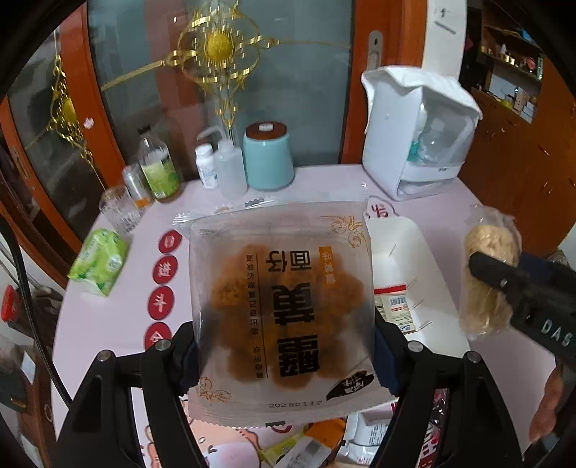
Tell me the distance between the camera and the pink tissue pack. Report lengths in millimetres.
This image doesn't seem to have a pink tissue pack in it.
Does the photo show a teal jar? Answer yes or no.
Yes.
